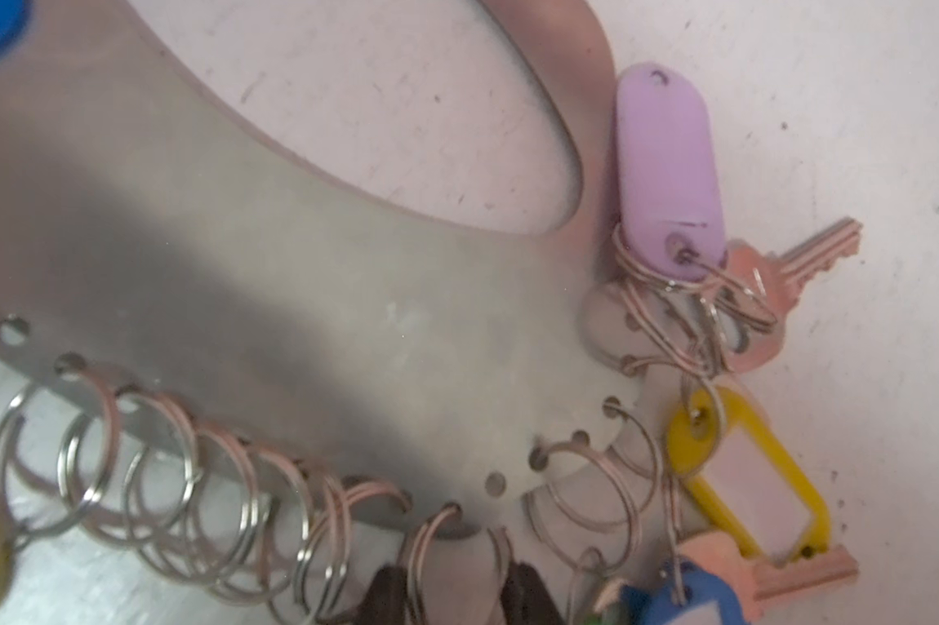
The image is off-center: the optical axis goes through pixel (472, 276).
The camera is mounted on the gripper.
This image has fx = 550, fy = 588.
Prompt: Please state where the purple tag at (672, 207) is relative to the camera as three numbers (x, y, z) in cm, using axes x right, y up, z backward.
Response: 4.7, 1.5, -11.6

